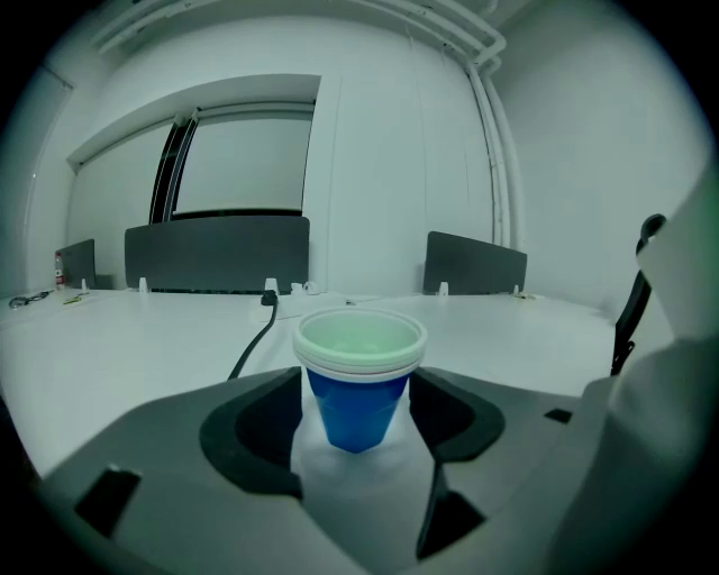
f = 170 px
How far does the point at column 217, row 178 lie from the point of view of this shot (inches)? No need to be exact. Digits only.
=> 23
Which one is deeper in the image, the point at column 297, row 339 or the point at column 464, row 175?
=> point at column 464, row 175
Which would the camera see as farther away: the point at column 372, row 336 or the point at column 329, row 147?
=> point at column 329, row 147
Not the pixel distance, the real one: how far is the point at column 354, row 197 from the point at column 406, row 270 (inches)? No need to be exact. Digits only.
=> 14
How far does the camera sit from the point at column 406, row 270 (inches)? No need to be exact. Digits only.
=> 28
